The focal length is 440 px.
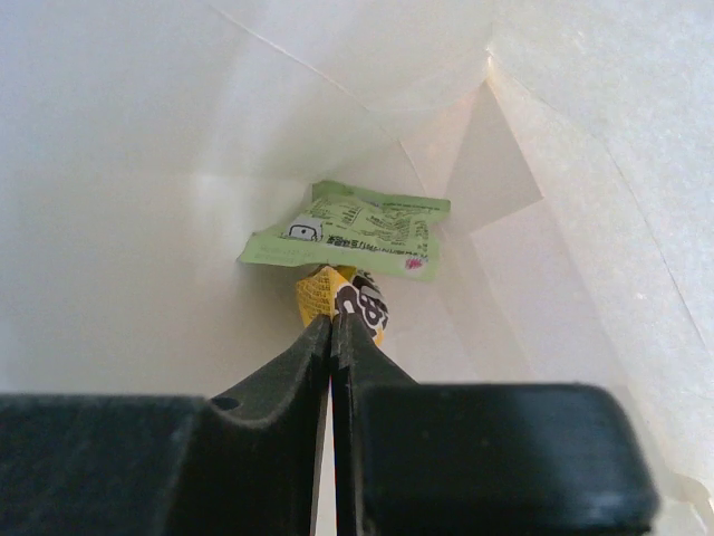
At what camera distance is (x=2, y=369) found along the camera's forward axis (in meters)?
0.15

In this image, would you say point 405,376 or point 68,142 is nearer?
point 405,376

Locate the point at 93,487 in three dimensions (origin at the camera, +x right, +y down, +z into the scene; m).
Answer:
(-0.018, 0.014, 0.029)

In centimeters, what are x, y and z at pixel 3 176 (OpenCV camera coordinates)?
(-13.2, -3.5, 16.2)

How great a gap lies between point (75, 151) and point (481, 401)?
20.2 cm

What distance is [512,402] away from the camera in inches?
1.32

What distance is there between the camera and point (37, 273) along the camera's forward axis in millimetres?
162

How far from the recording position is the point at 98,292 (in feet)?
0.57

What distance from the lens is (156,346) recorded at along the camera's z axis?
0.598 feet

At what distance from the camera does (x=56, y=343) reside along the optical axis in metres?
0.16

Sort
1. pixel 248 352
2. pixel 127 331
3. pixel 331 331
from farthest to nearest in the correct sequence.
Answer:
pixel 248 352 → pixel 127 331 → pixel 331 331

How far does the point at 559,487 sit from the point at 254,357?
200mm

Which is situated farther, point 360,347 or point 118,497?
point 360,347

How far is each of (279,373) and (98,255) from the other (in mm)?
128

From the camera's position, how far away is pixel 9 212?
0.16 meters

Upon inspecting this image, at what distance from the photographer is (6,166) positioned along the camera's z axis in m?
0.16

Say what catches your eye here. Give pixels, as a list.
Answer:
- yellow packet (335, 296)
- light green packet (351, 232)
